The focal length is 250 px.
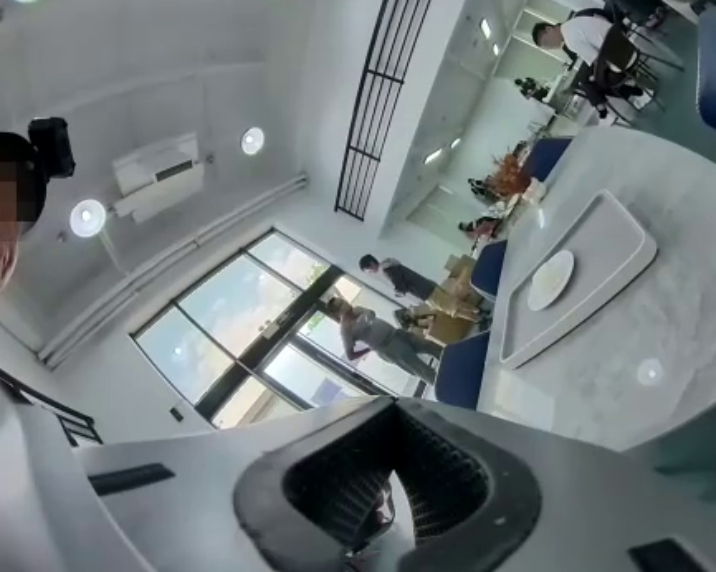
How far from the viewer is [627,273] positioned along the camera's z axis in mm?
232

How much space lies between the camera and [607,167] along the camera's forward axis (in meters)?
0.394

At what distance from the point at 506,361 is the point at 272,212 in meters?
5.504

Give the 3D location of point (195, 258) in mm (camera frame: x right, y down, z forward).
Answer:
(-2915, -461, 4169)

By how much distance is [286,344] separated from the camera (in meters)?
3.924

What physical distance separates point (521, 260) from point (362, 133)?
4.455 metres

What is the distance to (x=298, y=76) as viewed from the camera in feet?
12.613

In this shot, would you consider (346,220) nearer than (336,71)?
No

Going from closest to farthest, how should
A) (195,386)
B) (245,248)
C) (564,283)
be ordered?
1. (564,283)
2. (195,386)
3. (245,248)

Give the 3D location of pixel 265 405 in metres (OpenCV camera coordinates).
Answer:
(-1.343, 1.696, 3.350)

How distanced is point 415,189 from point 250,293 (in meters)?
4.329

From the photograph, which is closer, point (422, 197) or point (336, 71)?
point (336, 71)

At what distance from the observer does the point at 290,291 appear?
447.0 centimetres

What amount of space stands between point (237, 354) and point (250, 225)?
255.1 cm

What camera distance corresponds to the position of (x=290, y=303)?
433.8 centimetres

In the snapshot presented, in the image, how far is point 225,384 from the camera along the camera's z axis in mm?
3373

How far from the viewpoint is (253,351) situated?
3723 mm

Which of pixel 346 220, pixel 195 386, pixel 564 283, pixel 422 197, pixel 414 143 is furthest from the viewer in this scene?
pixel 422 197

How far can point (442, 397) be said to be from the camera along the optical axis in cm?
61.2

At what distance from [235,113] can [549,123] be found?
6601 mm

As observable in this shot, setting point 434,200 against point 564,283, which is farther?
point 434,200

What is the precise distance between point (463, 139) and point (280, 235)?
510.9 cm

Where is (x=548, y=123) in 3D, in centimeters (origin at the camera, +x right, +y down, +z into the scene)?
(425.8, -377.5, 406.7)
